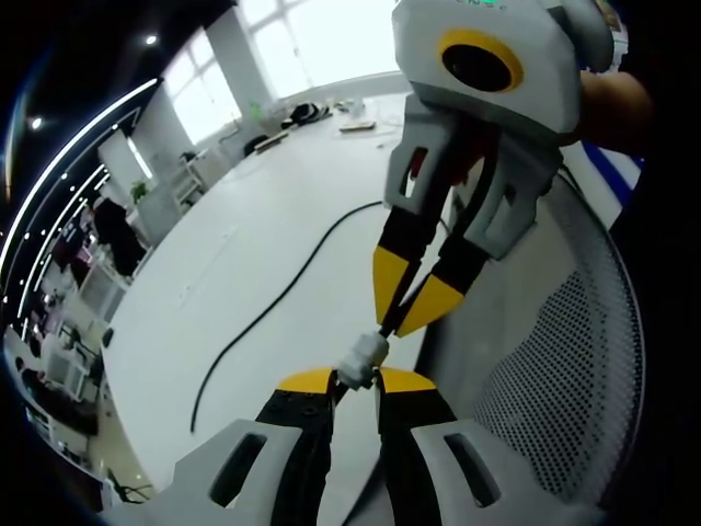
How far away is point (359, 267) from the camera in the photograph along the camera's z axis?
1.346 ft

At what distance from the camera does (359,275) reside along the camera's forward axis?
1.309ft

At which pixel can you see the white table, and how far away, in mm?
[253, 219], 641 mm

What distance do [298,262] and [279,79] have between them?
2671 mm

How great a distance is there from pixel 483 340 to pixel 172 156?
17.827ft

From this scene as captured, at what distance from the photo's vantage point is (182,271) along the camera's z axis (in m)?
0.594

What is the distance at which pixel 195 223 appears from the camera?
0.806m

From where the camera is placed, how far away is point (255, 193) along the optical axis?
0.767 meters

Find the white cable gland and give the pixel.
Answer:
(362, 355)

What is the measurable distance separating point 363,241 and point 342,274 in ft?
0.275

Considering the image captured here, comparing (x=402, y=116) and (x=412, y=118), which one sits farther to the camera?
(x=402, y=116)

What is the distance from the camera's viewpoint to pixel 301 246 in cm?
49.4

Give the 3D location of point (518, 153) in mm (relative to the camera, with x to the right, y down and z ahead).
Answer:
(72, -49, 75)

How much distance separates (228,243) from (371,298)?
1.543ft

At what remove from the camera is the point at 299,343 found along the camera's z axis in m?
0.343

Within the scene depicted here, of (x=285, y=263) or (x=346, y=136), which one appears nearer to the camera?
(x=285, y=263)

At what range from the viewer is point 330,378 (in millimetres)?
96

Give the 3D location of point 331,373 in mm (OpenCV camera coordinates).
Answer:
(-11, 51, 101)

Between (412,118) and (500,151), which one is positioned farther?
(412,118)
